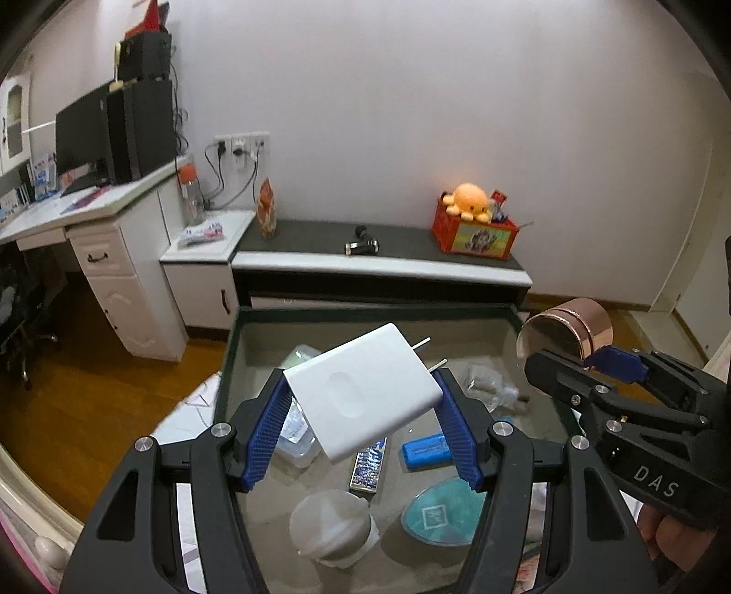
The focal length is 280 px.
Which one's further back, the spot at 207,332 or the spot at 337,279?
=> The spot at 207,332
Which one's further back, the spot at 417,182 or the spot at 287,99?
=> The spot at 417,182
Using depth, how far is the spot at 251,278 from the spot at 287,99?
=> 70.7 centimetres
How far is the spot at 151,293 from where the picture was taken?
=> 81.7 centimetres
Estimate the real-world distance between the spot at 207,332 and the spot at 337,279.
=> 64.6 centimetres
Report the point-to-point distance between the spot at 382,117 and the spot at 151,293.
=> 109.3 centimetres
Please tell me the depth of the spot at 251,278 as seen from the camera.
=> 95.1 centimetres
